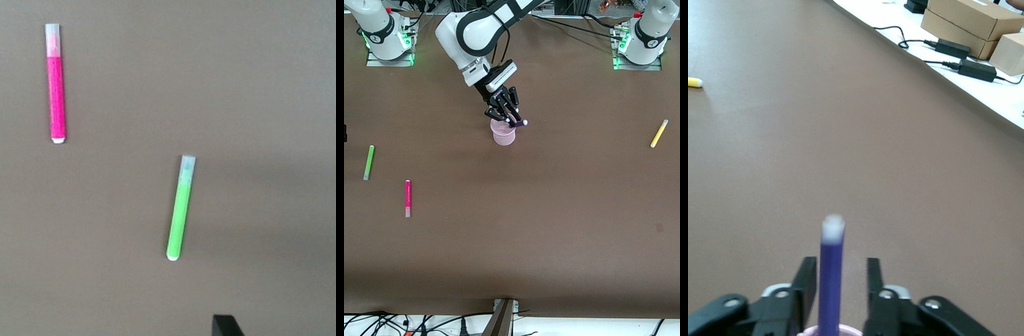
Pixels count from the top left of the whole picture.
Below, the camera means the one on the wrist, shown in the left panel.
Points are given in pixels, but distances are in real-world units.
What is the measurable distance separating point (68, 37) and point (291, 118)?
0.271m

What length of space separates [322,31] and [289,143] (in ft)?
0.422

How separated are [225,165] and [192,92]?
96 millimetres

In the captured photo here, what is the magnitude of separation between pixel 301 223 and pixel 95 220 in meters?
0.253

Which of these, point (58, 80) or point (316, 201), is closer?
point (58, 80)

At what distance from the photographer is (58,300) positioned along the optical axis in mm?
540

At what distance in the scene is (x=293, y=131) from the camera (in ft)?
1.677

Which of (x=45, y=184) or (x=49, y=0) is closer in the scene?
(x=49, y=0)

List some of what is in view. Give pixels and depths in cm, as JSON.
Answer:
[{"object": "magenta pen", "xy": [56, 82], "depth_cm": 46.8}, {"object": "light green pen", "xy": [180, 207], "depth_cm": 51.4}]

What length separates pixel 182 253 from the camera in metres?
0.537

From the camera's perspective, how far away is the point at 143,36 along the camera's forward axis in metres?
0.472

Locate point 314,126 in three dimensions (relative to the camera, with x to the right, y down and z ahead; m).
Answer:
(0.168, -0.048, 0.512)

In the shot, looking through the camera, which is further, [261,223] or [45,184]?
[261,223]

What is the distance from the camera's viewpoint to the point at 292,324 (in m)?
0.573

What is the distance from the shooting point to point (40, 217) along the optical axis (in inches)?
20.16

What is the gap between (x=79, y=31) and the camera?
1.524 feet

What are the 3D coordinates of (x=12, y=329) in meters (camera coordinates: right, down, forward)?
(-0.208, 0.218, 0.546)

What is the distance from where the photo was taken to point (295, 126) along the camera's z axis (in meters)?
0.510
